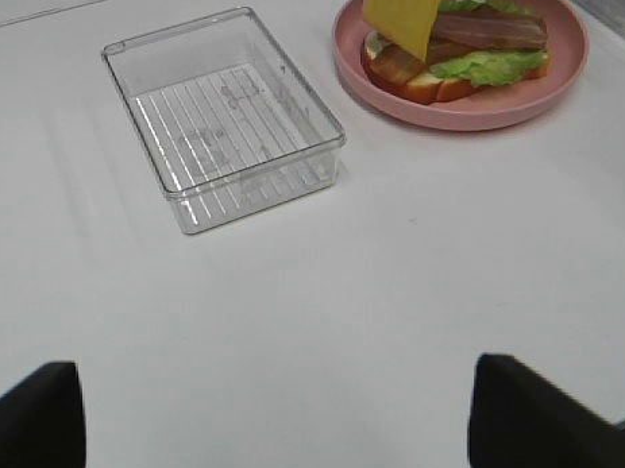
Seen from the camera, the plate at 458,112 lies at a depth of 510 millimeters.
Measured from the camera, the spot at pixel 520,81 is 560 millimeters away.
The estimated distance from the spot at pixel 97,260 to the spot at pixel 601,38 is 475 millimeters.
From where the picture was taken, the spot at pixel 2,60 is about 606 millimeters away.
